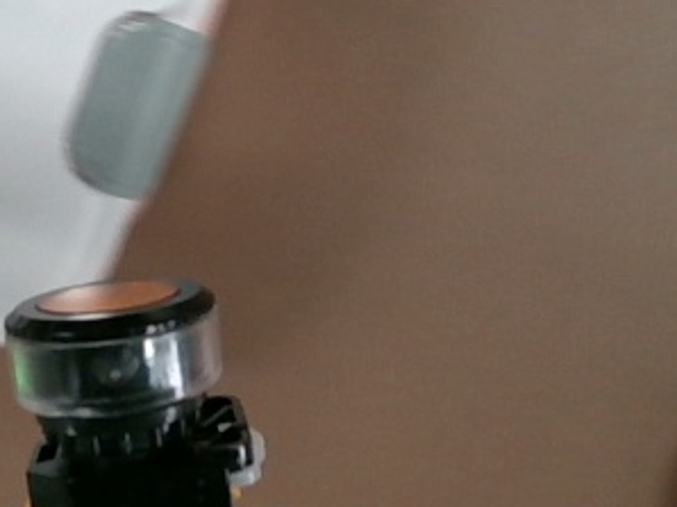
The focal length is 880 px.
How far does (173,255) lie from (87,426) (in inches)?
13.62

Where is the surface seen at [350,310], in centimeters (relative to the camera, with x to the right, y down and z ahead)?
(0.5, 3.0, 47.4)

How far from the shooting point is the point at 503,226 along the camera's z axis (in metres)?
0.463

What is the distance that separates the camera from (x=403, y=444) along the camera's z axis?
484 millimetres

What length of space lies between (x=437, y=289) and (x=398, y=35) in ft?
0.432

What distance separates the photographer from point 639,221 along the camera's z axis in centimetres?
45.8

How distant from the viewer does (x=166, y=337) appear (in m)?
0.135

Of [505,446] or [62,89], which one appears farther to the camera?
[505,446]

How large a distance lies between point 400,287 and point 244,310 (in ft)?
0.277

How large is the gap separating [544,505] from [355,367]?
0.397 feet

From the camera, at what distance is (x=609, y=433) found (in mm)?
475

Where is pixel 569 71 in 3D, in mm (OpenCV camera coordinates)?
(110, -89, 448)

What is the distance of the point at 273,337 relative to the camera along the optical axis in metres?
0.479

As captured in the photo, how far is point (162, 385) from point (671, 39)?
37.9 centimetres

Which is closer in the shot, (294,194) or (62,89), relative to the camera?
(62,89)

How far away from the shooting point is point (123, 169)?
0.308m

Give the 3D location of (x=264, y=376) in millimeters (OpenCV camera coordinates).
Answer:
(-41, 67, 482)

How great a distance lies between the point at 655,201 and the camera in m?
0.456

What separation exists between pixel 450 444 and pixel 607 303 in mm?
108

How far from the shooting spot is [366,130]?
459 millimetres
